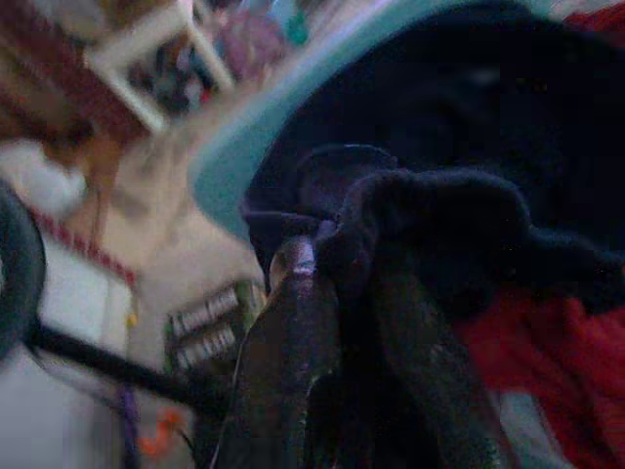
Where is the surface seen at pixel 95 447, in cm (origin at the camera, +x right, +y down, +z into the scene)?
(-51.7, 49.3, 91.6)

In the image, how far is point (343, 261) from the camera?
0.071 m

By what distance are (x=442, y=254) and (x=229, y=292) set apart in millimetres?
844

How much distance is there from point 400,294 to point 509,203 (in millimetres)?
27

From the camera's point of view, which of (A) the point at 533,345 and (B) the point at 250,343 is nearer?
(B) the point at 250,343

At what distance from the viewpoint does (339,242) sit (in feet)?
0.234

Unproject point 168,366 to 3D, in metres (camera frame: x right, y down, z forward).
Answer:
(-0.311, 0.273, 0.823)

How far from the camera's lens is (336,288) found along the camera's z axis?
7.1 cm

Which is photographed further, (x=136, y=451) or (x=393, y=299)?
(x=136, y=451)

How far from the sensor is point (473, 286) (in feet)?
0.304

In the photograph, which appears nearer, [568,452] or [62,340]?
[568,452]

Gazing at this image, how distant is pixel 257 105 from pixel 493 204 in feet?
0.885

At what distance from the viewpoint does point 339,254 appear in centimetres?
7.1

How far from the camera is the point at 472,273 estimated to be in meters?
0.090

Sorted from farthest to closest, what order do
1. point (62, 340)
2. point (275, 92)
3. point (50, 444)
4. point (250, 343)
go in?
point (50, 444) → point (62, 340) → point (275, 92) → point (250, 343)

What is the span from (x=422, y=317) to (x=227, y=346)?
31.00 inches

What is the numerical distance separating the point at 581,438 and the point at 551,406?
1.3 centimetres

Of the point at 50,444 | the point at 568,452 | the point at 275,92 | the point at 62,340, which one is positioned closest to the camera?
the point at 568,452

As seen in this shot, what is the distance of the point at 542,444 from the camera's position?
0.151 meters

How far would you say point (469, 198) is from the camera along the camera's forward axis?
74 millimetres

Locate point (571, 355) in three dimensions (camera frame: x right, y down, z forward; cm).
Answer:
(8.9, 4.2, 13.9)

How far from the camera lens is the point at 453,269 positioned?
3.42 inches

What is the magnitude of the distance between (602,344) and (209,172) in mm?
275
